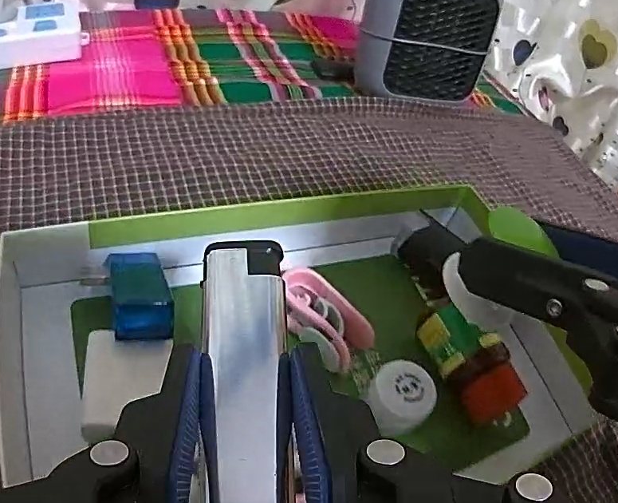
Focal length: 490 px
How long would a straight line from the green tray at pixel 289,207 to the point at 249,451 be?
Best guess: 13 centimeters.
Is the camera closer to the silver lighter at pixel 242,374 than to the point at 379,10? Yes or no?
yes
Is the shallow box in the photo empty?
No, the shallow box contains several objects.
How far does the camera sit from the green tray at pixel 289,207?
Around 22 centimeters.
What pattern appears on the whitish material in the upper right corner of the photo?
It is decorated with heart shapes.
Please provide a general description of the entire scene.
A gripper with dark, blue-lined fingers holds a silver object with a black top above a shallow green and white box containing assorted small items, including a translucent blue object, a pink object and a round white lid. The box rests on a dark checked cloth, and a brightly coloured plaid cloth lies behind it. A grey device with a dark mesh front stands in the background.
